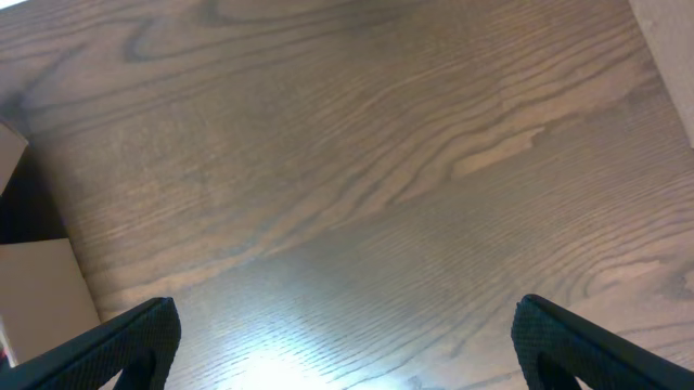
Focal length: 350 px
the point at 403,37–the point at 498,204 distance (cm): 21.5
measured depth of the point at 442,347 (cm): 38.0
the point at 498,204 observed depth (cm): 39.0
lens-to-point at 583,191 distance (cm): 39.6
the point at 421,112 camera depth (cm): 39.1
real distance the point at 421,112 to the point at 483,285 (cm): 20.3
